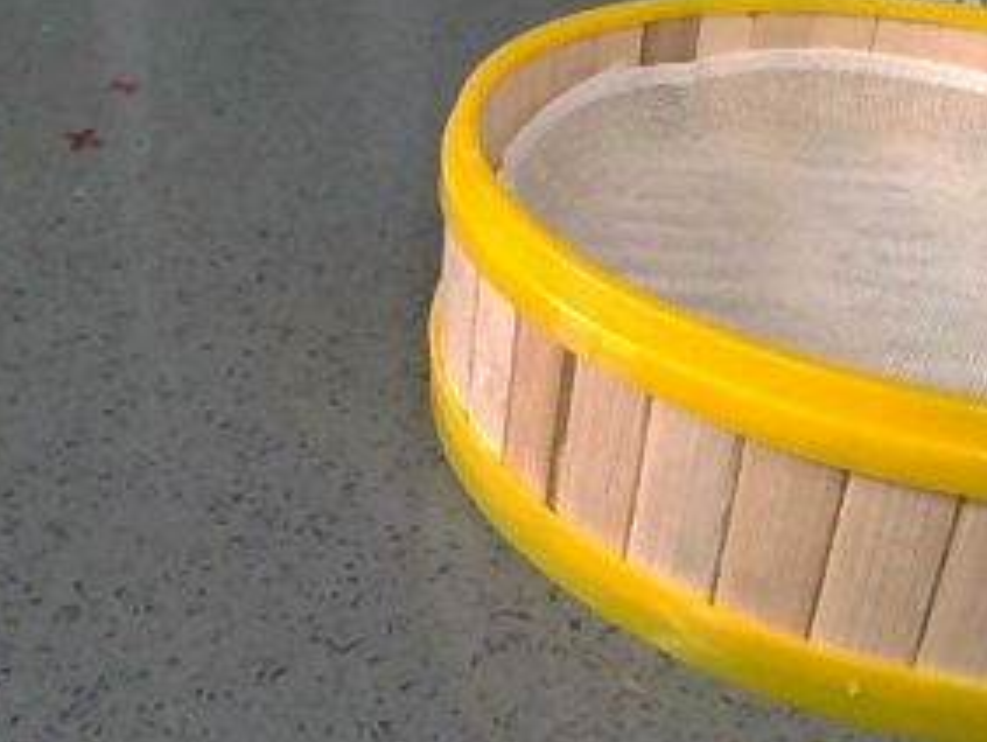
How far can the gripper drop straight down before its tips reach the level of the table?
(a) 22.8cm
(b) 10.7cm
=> (b) 10.7cm
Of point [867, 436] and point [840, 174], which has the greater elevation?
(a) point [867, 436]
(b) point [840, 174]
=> (a) point [867, 436]
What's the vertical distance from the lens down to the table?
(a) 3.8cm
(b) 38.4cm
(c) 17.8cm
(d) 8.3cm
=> (c) 17.8cm
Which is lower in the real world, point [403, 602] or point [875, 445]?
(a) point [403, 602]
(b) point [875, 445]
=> (a) point [403, 602]
